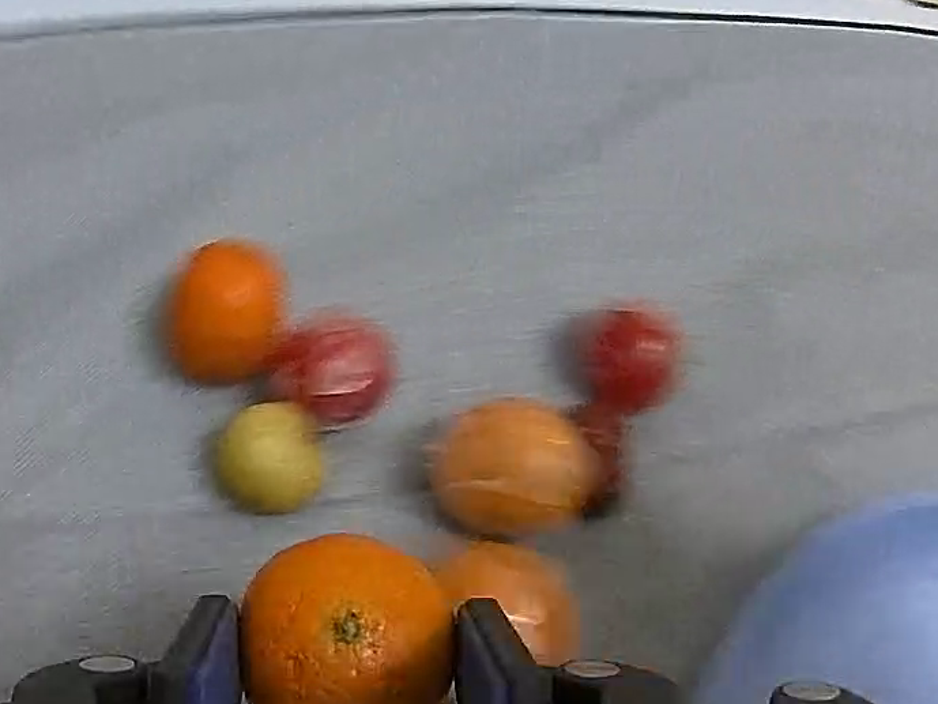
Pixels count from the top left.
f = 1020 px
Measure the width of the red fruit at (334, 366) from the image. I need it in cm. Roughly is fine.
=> 3 centimetres
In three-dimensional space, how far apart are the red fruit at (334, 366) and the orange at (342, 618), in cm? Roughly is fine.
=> 12 centimetres
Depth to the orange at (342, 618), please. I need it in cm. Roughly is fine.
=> 15 centimetres
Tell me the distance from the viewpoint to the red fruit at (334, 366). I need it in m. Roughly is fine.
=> 0.26 metres
